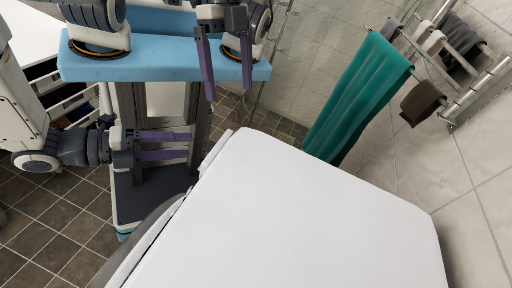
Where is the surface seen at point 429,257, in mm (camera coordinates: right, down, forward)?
(301, 197, 417)

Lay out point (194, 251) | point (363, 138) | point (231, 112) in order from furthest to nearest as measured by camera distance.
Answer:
point (231, 112)
point (363, 138)
point (194, 251)

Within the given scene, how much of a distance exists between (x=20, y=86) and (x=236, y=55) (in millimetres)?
526

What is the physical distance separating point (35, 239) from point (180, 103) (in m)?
0.99

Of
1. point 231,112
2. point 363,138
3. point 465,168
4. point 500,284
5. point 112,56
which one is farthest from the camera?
point 231,112

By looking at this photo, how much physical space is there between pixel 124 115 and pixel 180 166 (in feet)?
1.91

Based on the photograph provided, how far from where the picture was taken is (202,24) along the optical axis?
389mm

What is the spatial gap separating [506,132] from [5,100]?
79.1 centimetres

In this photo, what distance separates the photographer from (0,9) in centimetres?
115.7

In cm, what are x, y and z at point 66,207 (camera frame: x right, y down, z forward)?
(-105.7, 35.4, 134.2)

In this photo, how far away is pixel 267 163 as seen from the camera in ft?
1.51

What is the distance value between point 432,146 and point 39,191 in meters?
1.86

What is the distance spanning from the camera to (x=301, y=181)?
17.86 inches

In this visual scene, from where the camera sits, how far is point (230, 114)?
7.370ft

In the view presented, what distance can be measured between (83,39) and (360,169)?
3.392ft

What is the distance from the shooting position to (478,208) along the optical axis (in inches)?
16.95

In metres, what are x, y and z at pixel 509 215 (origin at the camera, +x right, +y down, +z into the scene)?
(0.396, 0.112, 0.376)

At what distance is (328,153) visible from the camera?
3.347ft

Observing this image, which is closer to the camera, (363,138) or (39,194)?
(363,138)

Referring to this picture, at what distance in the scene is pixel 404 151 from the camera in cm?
75.8

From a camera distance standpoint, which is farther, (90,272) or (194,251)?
(90,272)

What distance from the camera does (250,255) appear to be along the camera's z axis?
33.7 cm

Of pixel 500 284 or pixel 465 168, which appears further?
pixel 465 168
